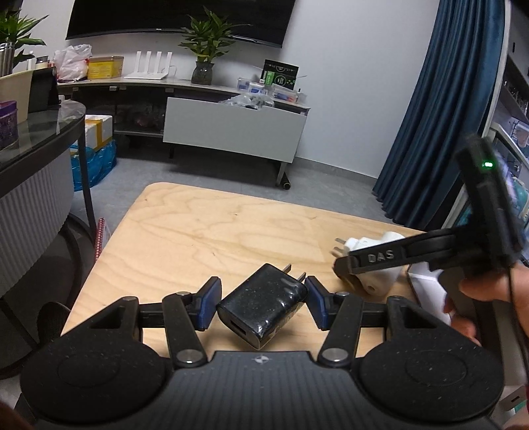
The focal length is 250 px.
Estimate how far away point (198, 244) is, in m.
0.245
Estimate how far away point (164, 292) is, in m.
0.186
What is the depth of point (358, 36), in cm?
107.5
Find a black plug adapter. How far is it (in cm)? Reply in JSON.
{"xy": [261, 305], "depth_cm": 12.8}
